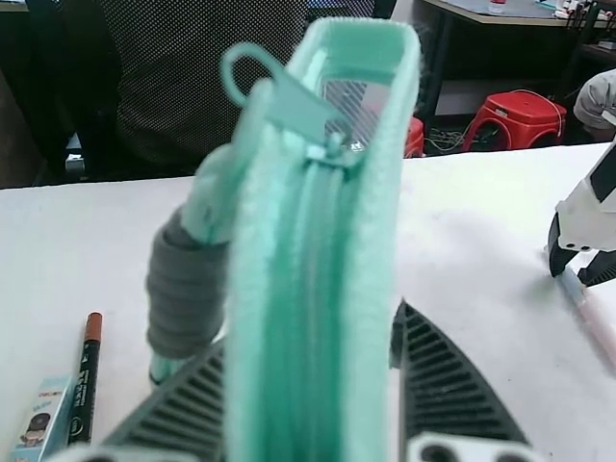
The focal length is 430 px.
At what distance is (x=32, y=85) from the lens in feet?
3.119

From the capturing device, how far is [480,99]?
2.066 m

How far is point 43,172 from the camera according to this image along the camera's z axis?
4.043 feet

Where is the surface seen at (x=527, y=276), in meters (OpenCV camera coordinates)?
(0.192, 0.039, 0.382)

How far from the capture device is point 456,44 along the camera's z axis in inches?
75.88

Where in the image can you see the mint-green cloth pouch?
(308, 318)

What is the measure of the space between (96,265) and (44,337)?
76 mm

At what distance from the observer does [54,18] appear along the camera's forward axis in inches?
19.80

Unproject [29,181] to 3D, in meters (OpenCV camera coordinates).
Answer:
(-0.756, -0.138, 1.180)

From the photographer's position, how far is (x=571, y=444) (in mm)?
258

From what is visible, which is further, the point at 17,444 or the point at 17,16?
the point at 17,16

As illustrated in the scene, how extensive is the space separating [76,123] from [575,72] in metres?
1.906

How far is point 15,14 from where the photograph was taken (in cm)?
94.8

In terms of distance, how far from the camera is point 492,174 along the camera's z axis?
536mm

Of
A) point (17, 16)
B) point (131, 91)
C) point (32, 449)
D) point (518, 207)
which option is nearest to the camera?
point (32, 449)

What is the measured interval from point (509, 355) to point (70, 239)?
368 millimetres

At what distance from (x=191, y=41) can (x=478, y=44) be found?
1756 millimetres

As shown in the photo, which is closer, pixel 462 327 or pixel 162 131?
pixel 462 327
